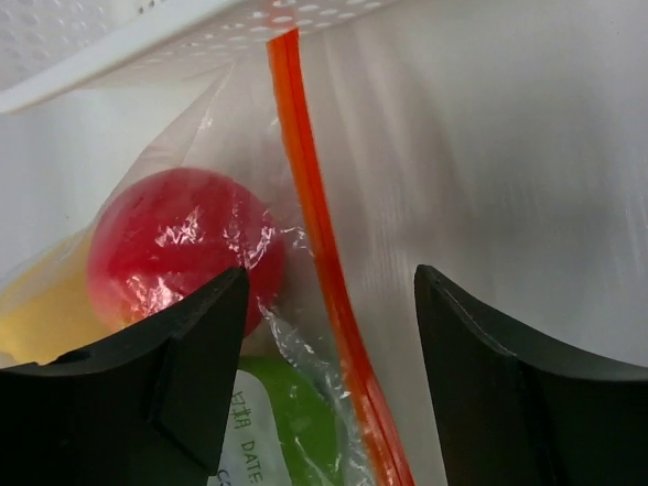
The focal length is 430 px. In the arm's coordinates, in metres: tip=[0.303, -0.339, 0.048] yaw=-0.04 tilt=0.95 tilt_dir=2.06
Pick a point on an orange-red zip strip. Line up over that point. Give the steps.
Orange-red zip strip: at (291, 83)
Where the gripper would land: (374, 264)
Gap right in the image ≈ -0.013 m
Gap up in the image ≈ 0.067 m
Image right, in the arm's axes = (cos(yaw), sin(yaw)) = (cos(-0.04), sin(-0.04)) = (0.999, -0.040)
Image up, in the arm's axes = (-sin(yaw), cos(yaw)) = (0.040, 0.999)
Move = gap right × image right + gap up × image up = -0.013 × (0.999, -0.040) + 0.067 × (0.040, 0.999) = (-0.010, 0.067) m
New position = tip + move = (0.303, -0.339) + (-0.010, 0.067) = (0.293, -0.272) m
Length of the move = √((-0.010)² + 0.067²) = 0.068 m
Lined up before moving (within 0.02 m)? 0.068 ≥ 0.02, so no
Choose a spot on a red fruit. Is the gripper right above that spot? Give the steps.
Red fruit: at (185, 224)
Where the gripper would land: (374, 264)
Gap right in the image ≈ -0.044 m
Gap up in the image ≈ 0.018 m
Image right, in the arm's axes = (cos(yaw), sin(yaw)) = (cos(-0.04), sin(-0.04)) = (0.999, -0.040)
Image up, in the arm's axes = (-sin(yaw), cos(yaw)) = (0.040, 0.999)
Move = gap right × image right + gap up × image up = -0.044 × (0.999, -0.040) + 0.018 × (0.040, 0.999) = (-0.043, 0.020) m
New position = tip + move = (0.303, -0.339) + (-0.043, 0.020) = (0.260, -0.319) m
Length of the move = √((-0.043)² + 0.020²) = 0.047 m
Lined up (within 0.02 m)? 0.047 ≥ 0.02, so no
